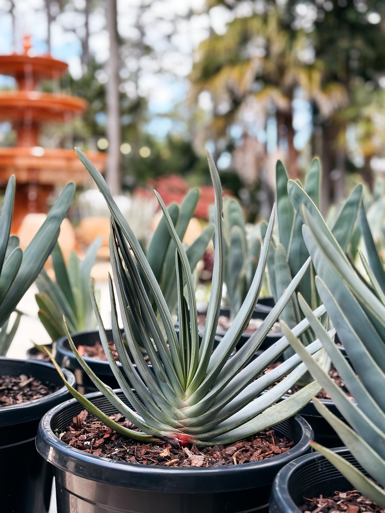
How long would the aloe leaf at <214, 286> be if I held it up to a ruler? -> 0.269 metres.
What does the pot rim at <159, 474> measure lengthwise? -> 0.275 metres.
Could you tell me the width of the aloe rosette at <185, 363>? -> 0.299 metres.
